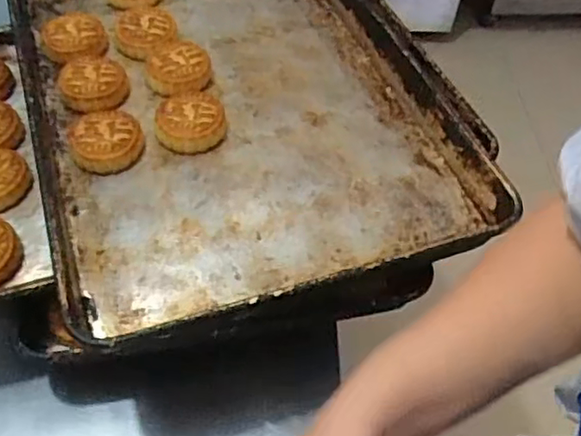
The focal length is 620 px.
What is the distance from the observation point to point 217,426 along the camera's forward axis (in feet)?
1.94

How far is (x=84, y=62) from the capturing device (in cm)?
69.2

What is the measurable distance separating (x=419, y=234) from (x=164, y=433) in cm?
30.6

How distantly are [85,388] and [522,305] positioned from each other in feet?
1.42

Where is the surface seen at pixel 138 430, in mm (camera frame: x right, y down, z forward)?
(-145, 202, 583)

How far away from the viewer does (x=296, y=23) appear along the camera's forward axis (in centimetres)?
79.1

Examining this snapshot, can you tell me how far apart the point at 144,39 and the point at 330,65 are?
0.23 meters

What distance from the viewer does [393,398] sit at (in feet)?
1.13

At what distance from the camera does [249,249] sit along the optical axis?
566 millimetres

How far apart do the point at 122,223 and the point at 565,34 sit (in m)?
2.21

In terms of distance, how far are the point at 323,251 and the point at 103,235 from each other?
207mm

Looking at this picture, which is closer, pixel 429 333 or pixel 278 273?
pixel 429 333

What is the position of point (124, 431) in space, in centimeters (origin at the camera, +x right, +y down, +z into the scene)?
(-15.8, 20.3, 58.2)

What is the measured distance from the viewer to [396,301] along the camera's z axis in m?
0.62

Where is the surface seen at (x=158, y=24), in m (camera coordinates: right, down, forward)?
(-0.161, -0.235, 0.736)

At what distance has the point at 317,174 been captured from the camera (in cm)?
62.3

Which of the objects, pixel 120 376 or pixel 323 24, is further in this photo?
pixel 323 24

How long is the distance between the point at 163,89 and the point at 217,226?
7.88 inches

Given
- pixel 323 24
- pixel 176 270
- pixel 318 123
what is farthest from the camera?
pixel 323 24

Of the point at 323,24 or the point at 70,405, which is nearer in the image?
the point at 70,405

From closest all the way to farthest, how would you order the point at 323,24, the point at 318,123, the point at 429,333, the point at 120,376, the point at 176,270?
the point at 429,333
the point at 176,270
the point at 120,376
the point at 318,123
the point at 323,24

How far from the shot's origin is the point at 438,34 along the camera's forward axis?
2298 mm

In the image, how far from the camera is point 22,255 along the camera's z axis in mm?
591
